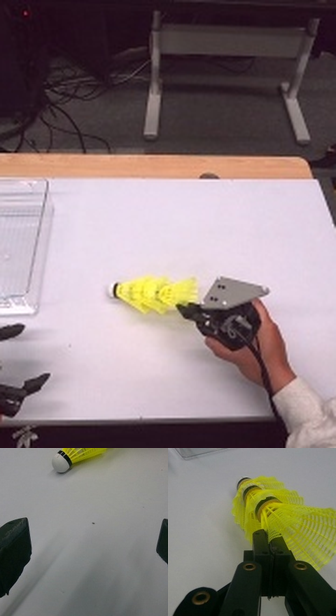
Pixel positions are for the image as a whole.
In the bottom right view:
1. Please give distance of the spot at pixel (241, 550) from the spot at pixel (225, 485). In mm, please.
119
2. Taking depth into account, what's the distance between the spot at pixel (296, 476) and the spot at pixel (195, 586)? In mm, please.
231
3. For my depth test, please say which of the spot at pixel (195, 586) and the spot at pixel (185, 542) is the farther object.
spot at pixel (185, 542)
